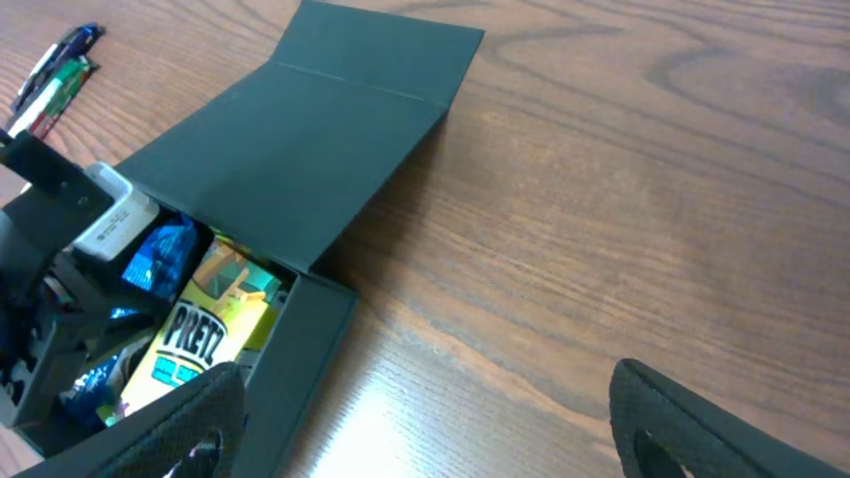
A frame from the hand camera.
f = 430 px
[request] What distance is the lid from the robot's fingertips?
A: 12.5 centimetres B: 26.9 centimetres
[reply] B: 26.9 centimetres
